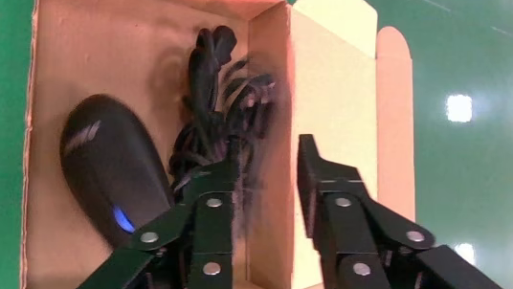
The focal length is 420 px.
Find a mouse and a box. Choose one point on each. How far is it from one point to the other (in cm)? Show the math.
Mouse: pixel (114, 171), depth ≈ 24.7 cm
Box: pixel (124, 4), depth ≈ 30.5 cm
Offset in the image plane ≈ 12.0 cm
Depth offset = 30.5 - 24.7 = 5.8 cm
Straight-line distance = √(offset in the image plane² + depth offset²) = √(12.0² + 5.8²) = 13.3 cm
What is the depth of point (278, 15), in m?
0.32
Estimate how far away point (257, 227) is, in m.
0.32
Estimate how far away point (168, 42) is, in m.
0.32
